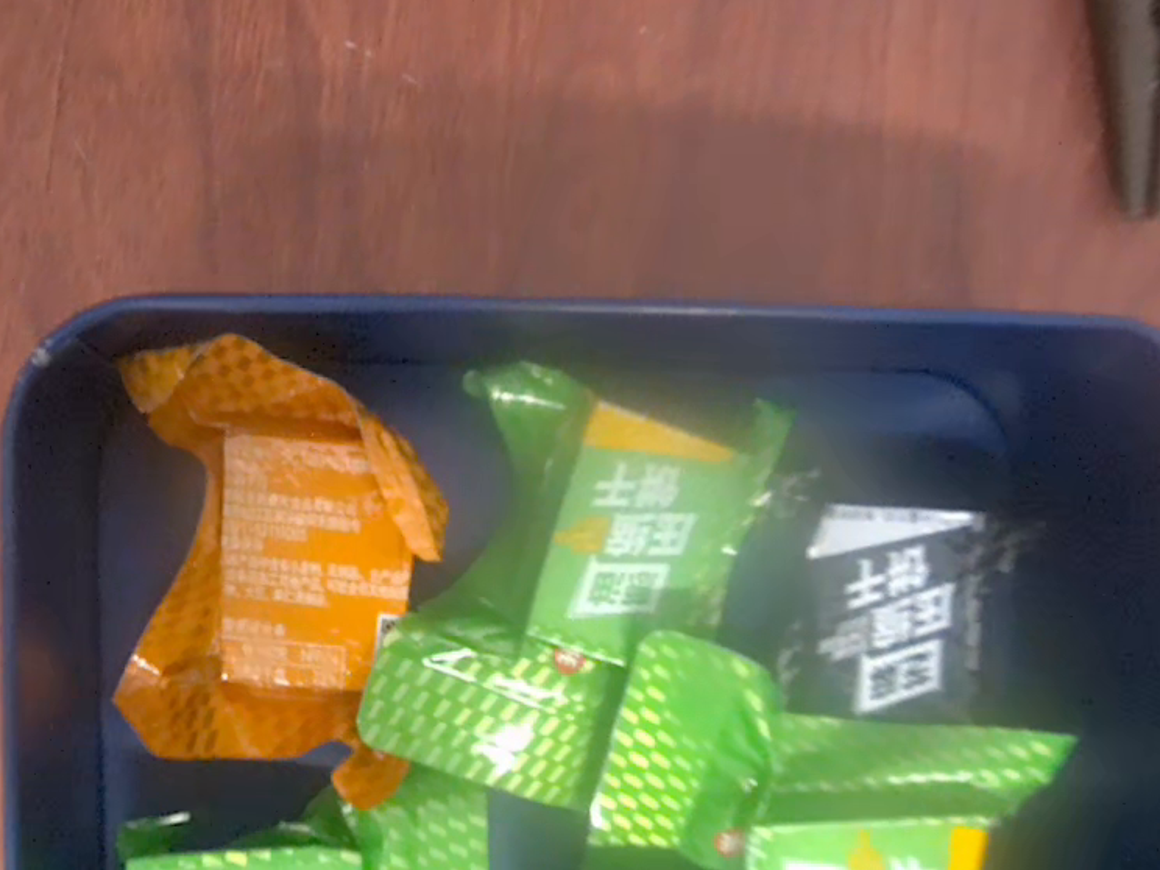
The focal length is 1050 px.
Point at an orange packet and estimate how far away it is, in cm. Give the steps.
Pixel: (328, 512)
Edges: (277, 758), (283, 361)
Apparent span = sqrt((283 - 277)^2 + (758 - 361)^2) = 397 px
Physical span ≈ 6.6 cm
Depth = focal length * physical span / apparent span = 1050 * 6.6 / 397 = 17.5 cm
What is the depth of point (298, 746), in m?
0.19
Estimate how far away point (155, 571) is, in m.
0.20
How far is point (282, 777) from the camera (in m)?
0.20
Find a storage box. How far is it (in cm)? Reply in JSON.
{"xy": [1045, 421], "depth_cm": 20.6}
